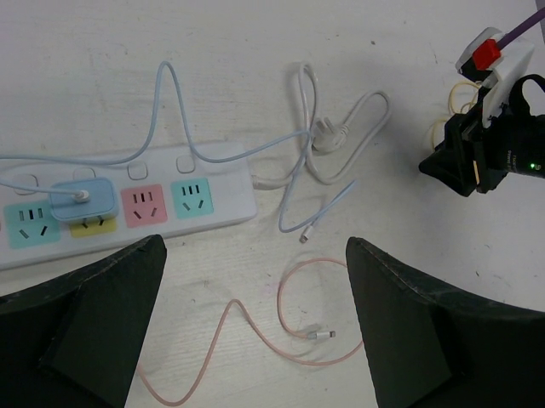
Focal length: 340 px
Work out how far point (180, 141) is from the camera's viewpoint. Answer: Somewhere near 33.6 cm.
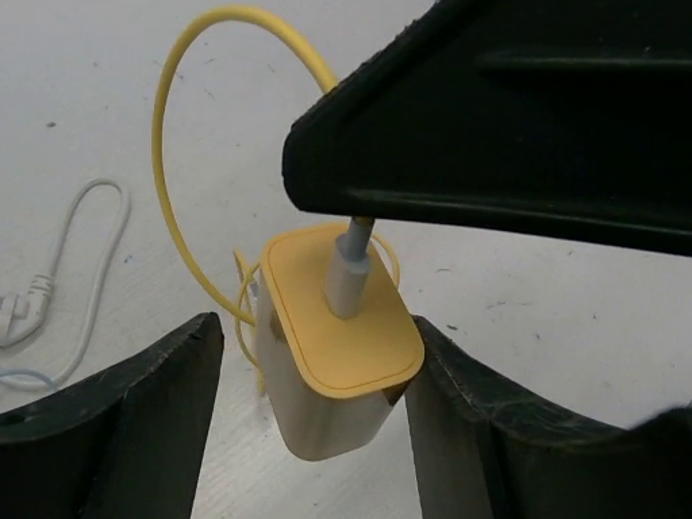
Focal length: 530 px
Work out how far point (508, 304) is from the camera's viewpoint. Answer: Somewhere near 39.6 cm.
